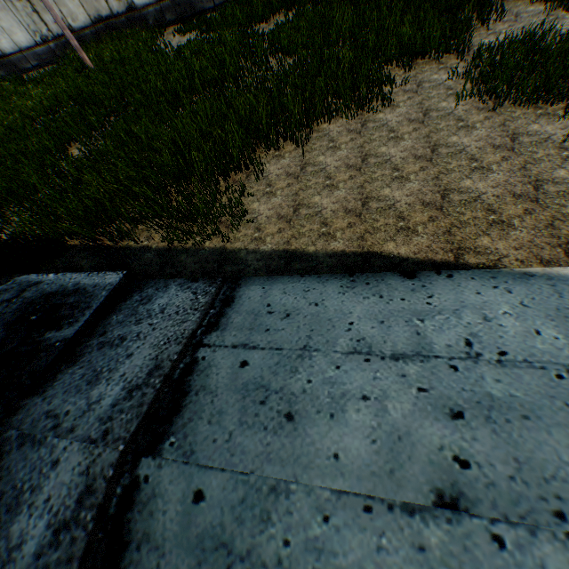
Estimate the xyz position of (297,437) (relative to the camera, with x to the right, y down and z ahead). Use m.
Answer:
(0.09, 1.12, 2.08)

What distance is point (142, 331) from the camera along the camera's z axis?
3.37m

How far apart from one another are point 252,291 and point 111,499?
2.27 meters

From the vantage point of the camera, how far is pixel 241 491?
1.92 metres

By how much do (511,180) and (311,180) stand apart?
266 cm

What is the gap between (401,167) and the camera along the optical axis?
13.9ft

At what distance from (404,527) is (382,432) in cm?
51

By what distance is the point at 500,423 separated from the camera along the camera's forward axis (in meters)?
1.90

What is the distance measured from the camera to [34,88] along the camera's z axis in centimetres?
1142

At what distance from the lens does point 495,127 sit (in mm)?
4184

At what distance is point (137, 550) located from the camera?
6.17 feet

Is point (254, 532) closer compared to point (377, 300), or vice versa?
point (254, 532)

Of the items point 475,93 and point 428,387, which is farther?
point 475,93

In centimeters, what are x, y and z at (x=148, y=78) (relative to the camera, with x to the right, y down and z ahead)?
(-400, -608, 840)

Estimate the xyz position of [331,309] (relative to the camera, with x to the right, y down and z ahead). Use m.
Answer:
(0.50, 0.27, 3.03)

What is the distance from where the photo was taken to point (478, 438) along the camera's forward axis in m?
1.85

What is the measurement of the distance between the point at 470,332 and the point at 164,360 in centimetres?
293

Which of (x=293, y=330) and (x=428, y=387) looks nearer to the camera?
(x=428, y=387)

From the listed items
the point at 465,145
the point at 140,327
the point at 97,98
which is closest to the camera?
the point at 140,327

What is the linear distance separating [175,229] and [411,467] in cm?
440

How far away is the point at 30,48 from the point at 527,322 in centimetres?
2317

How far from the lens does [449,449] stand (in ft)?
6.04

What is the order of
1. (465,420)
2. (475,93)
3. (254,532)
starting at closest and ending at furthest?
1. (254,532)
2. (465,420)
3. (475,93)
